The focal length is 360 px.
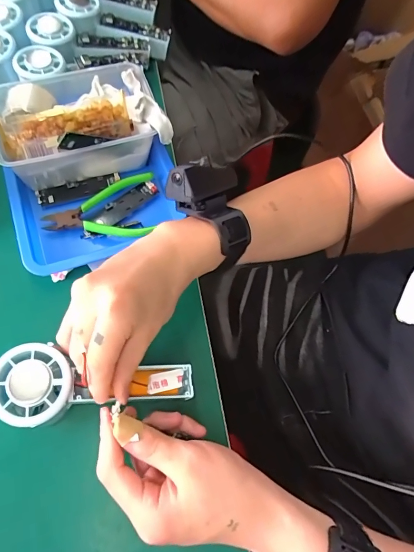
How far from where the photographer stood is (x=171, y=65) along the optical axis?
0.645m

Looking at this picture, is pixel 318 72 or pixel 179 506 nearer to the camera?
pixel 179 506

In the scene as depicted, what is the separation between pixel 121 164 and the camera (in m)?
0.375

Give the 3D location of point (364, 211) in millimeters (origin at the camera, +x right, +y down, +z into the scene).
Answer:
(151, -67, 388)

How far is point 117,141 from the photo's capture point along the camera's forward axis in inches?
13.19

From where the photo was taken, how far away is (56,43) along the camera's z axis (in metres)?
0.395

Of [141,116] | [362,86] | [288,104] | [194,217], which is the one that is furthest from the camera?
[362,86]

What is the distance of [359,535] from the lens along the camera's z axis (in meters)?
0.252

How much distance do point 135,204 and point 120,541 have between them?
29.7 cm

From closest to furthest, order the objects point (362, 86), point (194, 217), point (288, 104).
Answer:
point (194, 217) → point (288, 104) → point (362, 86)

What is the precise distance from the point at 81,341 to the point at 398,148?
12.02 inches

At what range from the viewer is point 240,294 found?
1.406 feet

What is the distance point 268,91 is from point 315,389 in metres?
0.558

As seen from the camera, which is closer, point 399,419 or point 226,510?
point 226,510

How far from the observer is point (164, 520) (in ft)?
0.733

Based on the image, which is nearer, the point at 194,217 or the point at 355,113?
the point at 194,217

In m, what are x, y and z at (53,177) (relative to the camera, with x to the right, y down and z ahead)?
(-0.169, -0.108, 0.363)

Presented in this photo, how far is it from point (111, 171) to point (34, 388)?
0.243 m

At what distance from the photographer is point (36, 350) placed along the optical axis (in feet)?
0.837

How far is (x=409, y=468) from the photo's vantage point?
0.320 metres

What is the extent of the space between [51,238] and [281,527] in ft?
1.032

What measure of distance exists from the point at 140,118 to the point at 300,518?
1.157 feet

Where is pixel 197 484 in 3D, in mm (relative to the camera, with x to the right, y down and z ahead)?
(-9, 130, 232)
